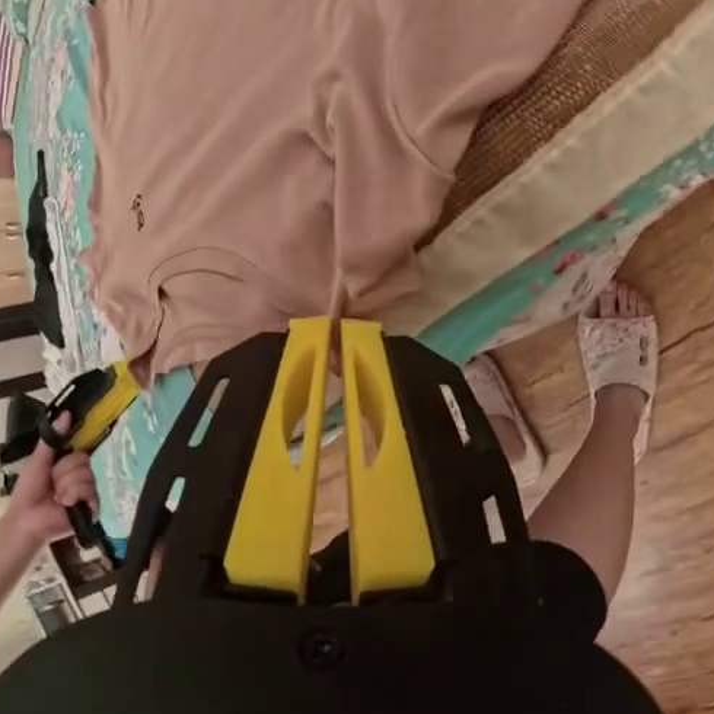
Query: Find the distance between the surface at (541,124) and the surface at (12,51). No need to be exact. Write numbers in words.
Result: Two thousand four hundred eighty-eight millimetres
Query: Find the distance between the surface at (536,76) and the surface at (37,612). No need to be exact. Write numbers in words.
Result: Four thousand three hundred eighty-three millimetres
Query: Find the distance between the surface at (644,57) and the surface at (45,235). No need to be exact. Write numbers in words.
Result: One thousand three hundred nine millimetres
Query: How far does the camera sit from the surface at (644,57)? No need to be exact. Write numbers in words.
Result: One hundred eighteen millimetres
